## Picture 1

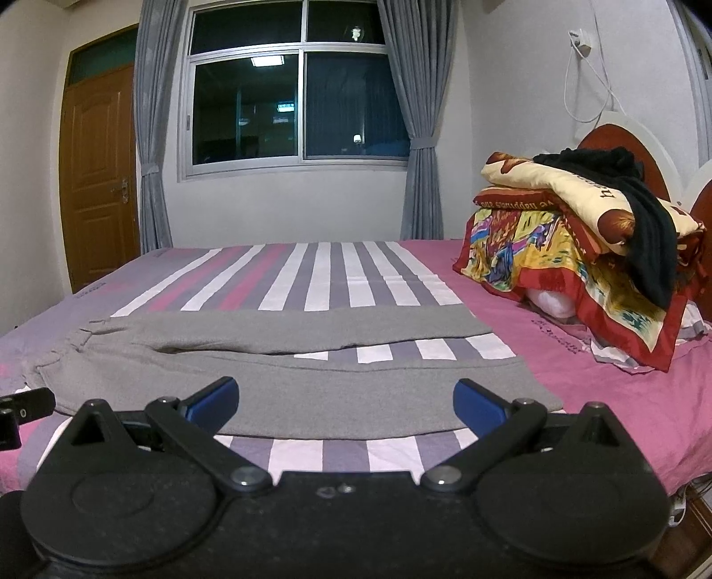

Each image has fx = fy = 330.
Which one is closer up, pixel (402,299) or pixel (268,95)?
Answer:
Pixel (402,299) sits closer.
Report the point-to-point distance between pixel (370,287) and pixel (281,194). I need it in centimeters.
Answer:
About 138.0 cm.
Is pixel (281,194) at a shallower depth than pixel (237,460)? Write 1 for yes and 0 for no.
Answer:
0
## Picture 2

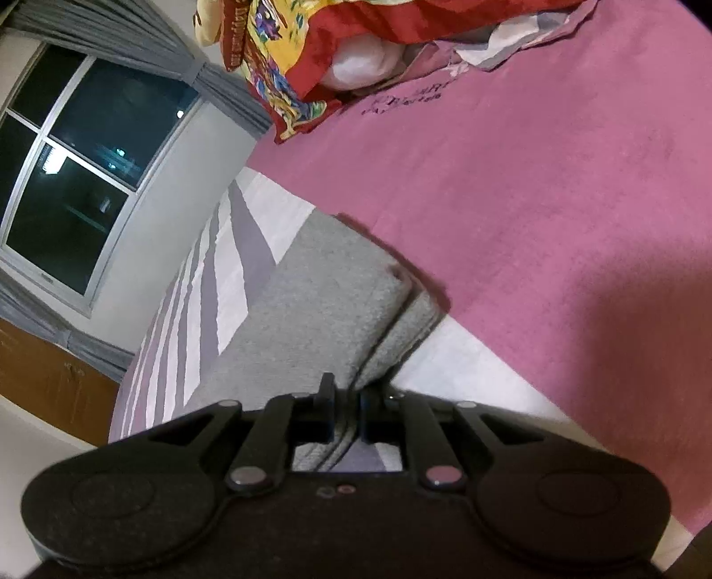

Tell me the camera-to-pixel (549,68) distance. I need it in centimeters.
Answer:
About 13.5 cm.
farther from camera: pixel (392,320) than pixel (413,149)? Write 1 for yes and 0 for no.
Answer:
0
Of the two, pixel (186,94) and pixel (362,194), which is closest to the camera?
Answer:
The closer one is pixel (362,194).
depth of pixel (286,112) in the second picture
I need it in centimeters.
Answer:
63.2 cm or so.
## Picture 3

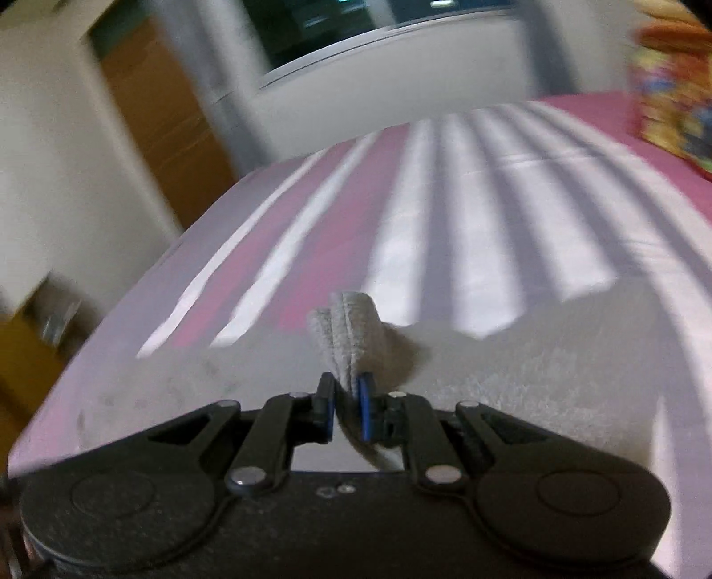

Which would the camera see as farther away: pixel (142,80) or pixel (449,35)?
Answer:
pixel (142,80)
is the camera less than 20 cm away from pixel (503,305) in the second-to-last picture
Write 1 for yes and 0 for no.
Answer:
1
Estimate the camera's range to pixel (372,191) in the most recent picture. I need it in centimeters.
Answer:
Estimated at 56.7 cm.
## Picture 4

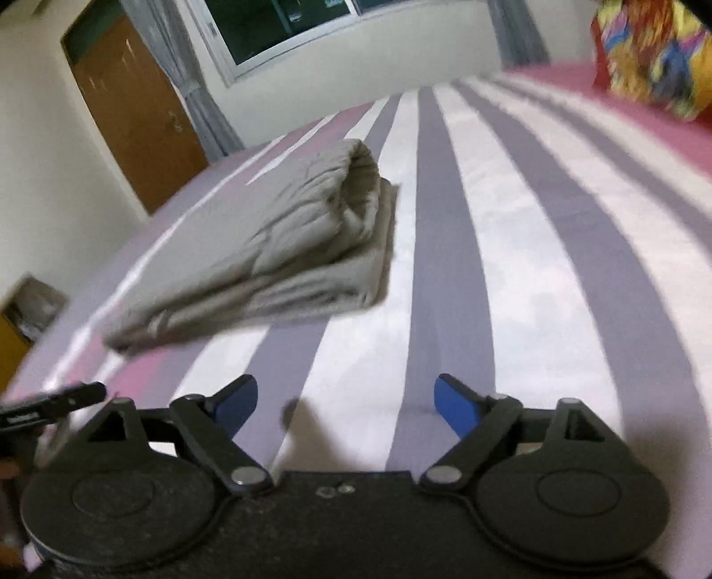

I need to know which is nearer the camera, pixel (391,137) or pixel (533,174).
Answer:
Should be pixel (533,174).
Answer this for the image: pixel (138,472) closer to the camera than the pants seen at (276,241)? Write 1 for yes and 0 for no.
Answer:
1
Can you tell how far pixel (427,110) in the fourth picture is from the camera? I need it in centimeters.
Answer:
It's 54.0 cm away.
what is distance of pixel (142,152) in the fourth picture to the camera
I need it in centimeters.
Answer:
The depth is 172.8 cm.
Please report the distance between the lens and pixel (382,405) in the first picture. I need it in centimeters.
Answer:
37.6 cm, roughly.
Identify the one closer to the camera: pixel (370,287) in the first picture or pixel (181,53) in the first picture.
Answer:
Pixel (370,287) in the first picture is closer.
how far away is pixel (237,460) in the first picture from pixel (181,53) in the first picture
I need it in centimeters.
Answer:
Close to 248.0 cm.
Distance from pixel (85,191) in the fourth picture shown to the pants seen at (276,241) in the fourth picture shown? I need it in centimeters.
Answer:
approx 232.9 cm
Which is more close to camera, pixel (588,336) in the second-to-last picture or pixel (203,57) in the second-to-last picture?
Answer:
pixel (588,336) in the second-to-last picture
